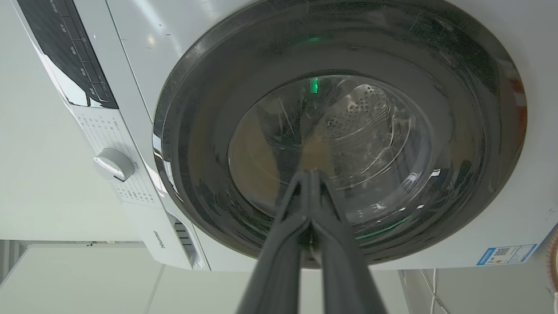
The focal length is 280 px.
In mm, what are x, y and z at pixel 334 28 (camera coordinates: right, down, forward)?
(54, -126, 275)

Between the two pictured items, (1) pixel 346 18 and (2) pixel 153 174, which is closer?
(1) pixel 346 18

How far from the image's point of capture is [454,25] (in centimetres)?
26.5

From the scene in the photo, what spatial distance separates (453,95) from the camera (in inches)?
12.40

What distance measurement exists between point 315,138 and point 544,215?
18.45 inches

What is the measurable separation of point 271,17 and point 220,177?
0.237 meters

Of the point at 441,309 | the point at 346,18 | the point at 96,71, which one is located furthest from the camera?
the point at 441,309

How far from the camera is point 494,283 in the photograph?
28.85 inches

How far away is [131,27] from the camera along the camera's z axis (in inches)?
13.62

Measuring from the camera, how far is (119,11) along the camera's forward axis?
339 mm

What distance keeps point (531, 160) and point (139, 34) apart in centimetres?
58.5

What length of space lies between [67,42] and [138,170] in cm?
19.8

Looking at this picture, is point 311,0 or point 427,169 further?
point 427,169

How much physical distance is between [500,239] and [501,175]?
0.239 metres

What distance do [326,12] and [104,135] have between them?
36.9cm

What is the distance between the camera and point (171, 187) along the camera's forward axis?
42.5 cm

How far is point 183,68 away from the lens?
0.316 metres

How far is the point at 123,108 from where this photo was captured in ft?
1.347

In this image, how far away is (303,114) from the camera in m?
0.411

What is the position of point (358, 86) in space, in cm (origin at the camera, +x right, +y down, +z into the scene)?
(10.6, -9.5, 37.2)

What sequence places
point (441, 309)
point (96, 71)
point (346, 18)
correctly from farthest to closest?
1. point (441, 309)
2. point (96, 71)
3. point (346, 18)

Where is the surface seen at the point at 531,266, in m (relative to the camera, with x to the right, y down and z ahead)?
(0.569, 0.247, 0.566)
